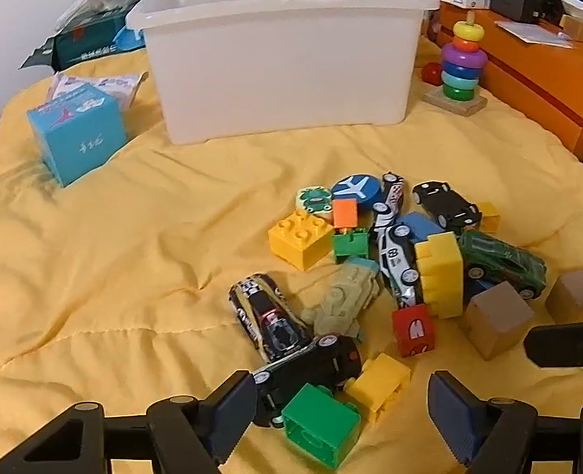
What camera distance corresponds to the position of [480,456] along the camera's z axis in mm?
68

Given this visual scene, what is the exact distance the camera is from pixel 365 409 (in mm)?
202

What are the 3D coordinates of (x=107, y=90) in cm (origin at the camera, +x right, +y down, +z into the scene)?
(-23.5, -18.7, 49.3)

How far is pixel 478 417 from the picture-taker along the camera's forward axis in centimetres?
9.2

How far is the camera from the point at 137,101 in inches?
19.47

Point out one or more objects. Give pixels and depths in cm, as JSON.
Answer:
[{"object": "green block", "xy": [322, 424], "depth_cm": 18.1}, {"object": "black toy car", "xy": [307, 372], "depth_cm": 21.1}]

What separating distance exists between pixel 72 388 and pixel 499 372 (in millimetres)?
250

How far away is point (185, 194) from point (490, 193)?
0.831ft

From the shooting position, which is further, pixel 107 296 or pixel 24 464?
pixel 107 296

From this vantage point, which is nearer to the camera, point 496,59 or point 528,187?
point 528,187

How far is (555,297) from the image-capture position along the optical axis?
24.1 centimetres

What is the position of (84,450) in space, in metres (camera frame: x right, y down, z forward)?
(-0.042, 0.040, 0.071)

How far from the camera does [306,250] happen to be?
0.28 m

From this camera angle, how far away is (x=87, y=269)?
0.951 ft

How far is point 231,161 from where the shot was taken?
386 mm

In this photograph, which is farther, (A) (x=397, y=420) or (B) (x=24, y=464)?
(A) (x=397, y=420)

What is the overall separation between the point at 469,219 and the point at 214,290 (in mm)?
183
